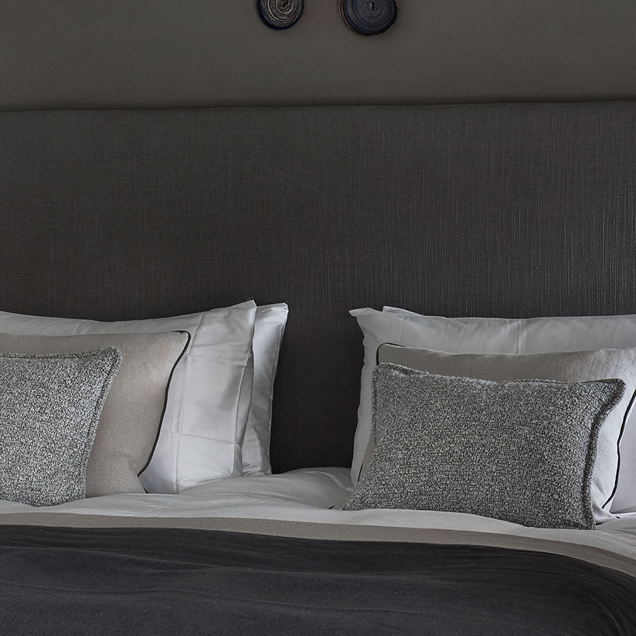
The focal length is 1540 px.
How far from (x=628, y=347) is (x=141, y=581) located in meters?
1.48

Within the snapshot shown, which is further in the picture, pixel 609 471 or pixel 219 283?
pixel 219 283

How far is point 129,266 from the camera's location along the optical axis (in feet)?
13.2

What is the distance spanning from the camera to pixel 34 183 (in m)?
4.10

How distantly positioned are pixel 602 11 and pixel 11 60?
1570 mm

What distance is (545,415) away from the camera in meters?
2.98

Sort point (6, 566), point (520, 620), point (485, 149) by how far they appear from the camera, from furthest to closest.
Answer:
point (485, 149) → point (6, 566) → point (520, 620)

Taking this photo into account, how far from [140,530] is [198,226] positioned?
52.9 inches

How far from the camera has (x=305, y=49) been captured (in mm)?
4015

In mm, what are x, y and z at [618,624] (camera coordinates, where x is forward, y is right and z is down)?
(2181, 434, 442)

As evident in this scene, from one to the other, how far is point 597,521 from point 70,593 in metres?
1.17

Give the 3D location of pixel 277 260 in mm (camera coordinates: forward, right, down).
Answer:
(3915, -102, -143)

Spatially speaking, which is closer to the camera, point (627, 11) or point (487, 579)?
point (487, 579)

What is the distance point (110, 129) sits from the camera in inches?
159

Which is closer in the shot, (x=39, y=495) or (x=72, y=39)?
(x=39, y=495)

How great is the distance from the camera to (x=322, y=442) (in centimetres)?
383

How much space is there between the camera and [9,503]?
3260 mm

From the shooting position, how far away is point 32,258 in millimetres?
4099

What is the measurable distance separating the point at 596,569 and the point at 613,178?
4.90 ft

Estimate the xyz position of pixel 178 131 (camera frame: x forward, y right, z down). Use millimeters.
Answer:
(3996, -352, -469)

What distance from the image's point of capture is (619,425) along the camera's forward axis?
10.4ft

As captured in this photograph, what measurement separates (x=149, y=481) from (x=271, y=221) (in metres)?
0.76

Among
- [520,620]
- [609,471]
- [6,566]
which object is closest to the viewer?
[520,620]
